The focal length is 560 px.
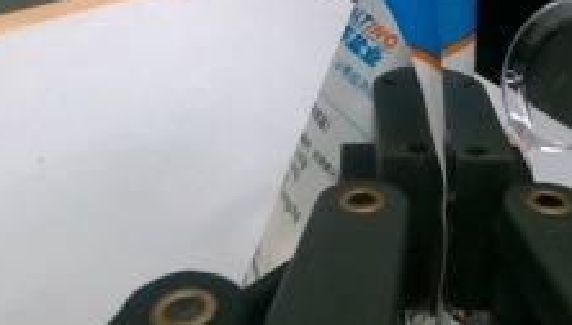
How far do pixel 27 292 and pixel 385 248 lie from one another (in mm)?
278

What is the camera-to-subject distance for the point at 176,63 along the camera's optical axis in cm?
46.0

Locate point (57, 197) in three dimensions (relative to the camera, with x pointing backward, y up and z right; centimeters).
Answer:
(-35.0, -1.9, -12.8)

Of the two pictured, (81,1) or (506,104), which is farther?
(81,1)

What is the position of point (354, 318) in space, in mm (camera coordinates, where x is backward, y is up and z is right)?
(-57, -16, 7)

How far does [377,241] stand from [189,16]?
0.47 m

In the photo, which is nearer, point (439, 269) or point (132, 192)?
point (439, 269)

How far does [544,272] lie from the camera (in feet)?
0.20

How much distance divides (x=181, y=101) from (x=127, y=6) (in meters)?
0.14

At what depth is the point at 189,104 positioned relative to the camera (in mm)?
427

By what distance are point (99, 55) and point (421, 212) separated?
408 millimetres

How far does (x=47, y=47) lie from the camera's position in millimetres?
447

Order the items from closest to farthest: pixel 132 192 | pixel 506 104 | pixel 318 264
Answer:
pixel 318 264, pixel 506 104, pixel 132 192

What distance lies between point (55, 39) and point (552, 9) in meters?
0.36

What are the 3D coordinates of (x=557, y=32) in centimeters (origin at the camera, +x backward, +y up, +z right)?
(-27.9, 7.0, 14.6)

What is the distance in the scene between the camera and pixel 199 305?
2.54 inches

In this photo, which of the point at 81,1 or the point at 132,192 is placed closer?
the point at 132,192

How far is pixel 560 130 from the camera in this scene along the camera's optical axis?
10.64 inches

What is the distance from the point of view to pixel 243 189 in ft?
1.23

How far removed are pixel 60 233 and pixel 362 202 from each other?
286mm

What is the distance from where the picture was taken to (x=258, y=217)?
1.178ft

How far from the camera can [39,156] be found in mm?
370

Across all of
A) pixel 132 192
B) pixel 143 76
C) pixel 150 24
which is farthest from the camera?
pixel 150 24
